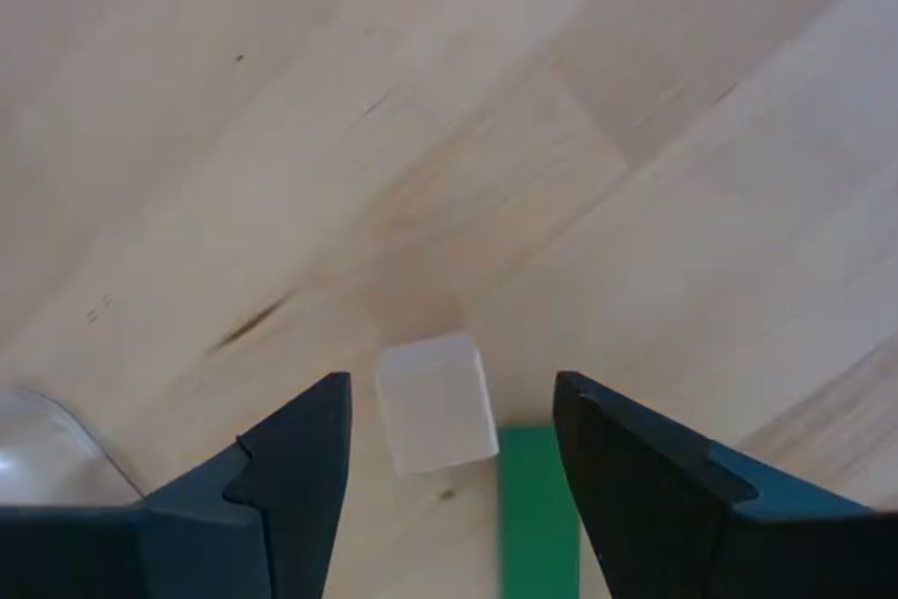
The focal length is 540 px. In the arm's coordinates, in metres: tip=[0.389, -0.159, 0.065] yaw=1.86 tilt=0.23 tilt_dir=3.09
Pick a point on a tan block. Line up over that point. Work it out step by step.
Tan block: at (436, 400)
Going straight down, the gripper lands at: (409, 332)
Error right in the image ≈ 0.006 m
Error up in the image ≈ -0.018 m
Image right, in the arm's axes = (cos(yaw), sin(yaw)) = (cos(1.86), sin(1.86)) = (-0.285, 0.958)
Image up, in the arm's axes = (-sin(yaw), cos(yaw)) = (-0.958, -0.285)
Move = error right × image right + error up × image up = 0.006 × (-0.285, 0.958) + (-0.018) × (-0.958, -0.285) = (0.016, 0.011) m
Target = tip + move = (0.389, -0.159) + (0.016, 0.011) = (0.405, -0.148) m
Distance to move = √(0.016² + 0.011²) = 0.019 m
Lined up already (within 0.02 m)? 0.019 < 0.02, so yes
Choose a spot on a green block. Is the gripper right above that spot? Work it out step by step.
Green block: at (539, 516)
Going straight down, the gripper lands at: (409, 332)
Error right in the image ≈ 0.045 m
Error up in the image ≈ -0.066 m
Image right, in the arm's axes = (cos(yaw), sin(yaw)) = (cos(1.86), sin(1.86)) = (-0.285, 0.958)
Image up, in the arm's axes = (-sin(yaw), cos(yaw)) = (-0.958, -0.285)
Move = error right × image right + error up × image up = 0.045 × (-0.285, 0.958) + (-0.066) × (-0.958, -0.285) = (0.050, 0.062) m
Target = tip + move = (0.389, -0.159) + (0.050, 0.062) = (0.439, -0.097) m
Distance to move = √(0.050² + 0.062²) = 0.080 m
Lined up (within 0.02 m)? 0.080 ≥ 0.02, so no
